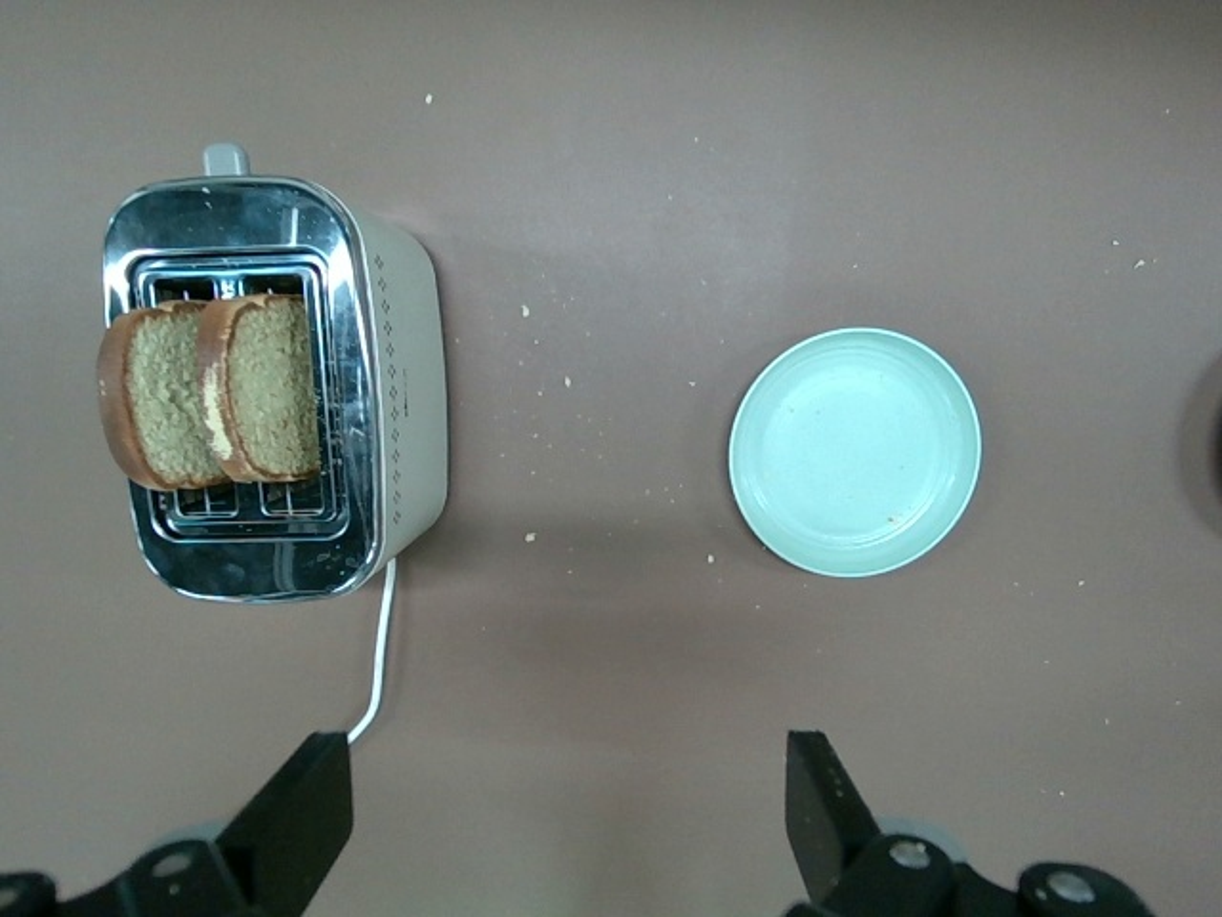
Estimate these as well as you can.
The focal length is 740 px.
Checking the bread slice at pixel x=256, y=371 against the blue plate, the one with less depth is the bread slice.
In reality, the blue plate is 7.8 inches wide.
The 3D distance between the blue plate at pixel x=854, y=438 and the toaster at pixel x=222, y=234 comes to 18.3 inches.
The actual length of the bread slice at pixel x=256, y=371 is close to 4.0 inches.
